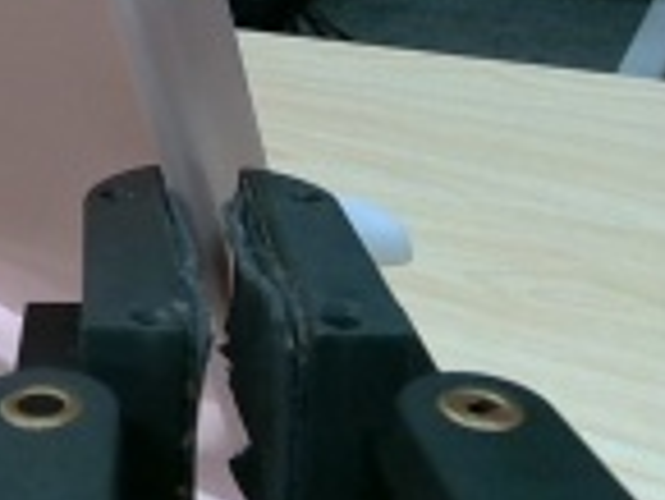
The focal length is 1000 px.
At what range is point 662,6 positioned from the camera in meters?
1.742

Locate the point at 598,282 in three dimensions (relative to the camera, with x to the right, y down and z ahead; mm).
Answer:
(103, 12, 433)

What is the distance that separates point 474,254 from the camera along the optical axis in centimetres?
45.0

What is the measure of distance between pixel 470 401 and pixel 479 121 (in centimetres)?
46.1

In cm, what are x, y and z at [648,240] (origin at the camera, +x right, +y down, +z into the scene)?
(12.7, -0.5, 45.0)

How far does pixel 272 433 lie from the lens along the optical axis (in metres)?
0.081

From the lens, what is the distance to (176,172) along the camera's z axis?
10.4 cm

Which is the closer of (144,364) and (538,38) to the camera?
(144,364)

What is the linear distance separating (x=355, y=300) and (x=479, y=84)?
482mm

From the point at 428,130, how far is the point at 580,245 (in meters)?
0.105

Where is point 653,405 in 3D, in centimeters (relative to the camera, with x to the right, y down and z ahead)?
(10.9, 5.4, 38.5)

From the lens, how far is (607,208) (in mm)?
467

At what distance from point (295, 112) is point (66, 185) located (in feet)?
1.273

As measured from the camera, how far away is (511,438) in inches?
2.72

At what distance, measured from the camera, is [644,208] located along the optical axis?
0.466m

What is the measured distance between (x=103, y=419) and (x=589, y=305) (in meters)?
0.376

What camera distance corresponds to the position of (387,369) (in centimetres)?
7.8

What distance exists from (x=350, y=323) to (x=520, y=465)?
0.058 feet

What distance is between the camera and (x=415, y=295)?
0.432 metres
